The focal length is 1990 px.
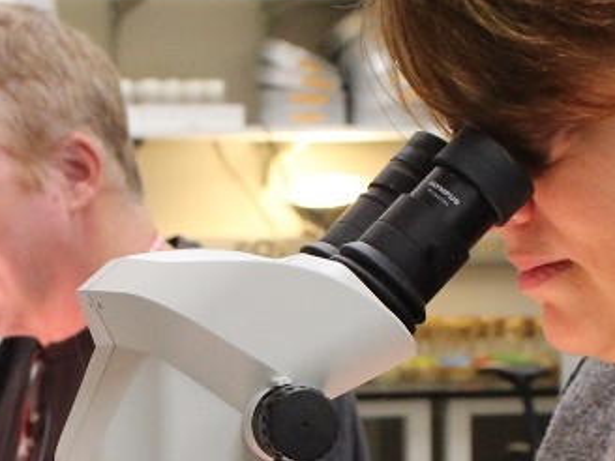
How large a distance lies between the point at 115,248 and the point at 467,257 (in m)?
1.05

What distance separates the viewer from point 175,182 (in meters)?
4.37

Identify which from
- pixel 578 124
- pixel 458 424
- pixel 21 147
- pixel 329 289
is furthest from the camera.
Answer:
pixel 458 424

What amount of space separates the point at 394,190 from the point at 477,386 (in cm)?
355

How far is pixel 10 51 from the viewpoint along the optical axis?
1828 millimetres

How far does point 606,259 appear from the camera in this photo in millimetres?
959

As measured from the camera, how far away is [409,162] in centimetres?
84

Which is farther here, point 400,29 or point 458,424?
point 458,424

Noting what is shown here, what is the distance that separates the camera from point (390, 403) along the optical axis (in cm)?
435

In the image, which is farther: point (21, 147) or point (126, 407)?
point (21, 147)

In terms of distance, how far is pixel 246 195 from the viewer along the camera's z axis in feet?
14.5

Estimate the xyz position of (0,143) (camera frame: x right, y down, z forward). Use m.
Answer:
(-0.28, -0.08, 1.79)

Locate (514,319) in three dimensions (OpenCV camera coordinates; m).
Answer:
(0.46, 0.20, 4.49)

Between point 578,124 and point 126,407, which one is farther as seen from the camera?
point 578,124

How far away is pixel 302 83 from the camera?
4.17 m

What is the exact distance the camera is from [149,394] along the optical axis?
0.76 meters

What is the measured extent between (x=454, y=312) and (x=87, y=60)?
2749mm

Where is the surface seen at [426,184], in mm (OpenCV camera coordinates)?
(48, -19, 815)

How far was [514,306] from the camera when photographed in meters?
4.58

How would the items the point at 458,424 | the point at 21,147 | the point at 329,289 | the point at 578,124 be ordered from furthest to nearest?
the point at 458,424
the point at 21,147
the point at 578,124
the point at 329,289

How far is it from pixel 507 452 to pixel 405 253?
3793 millimetres

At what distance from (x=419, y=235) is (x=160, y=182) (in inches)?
142

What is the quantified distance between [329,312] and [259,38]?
3.83 m
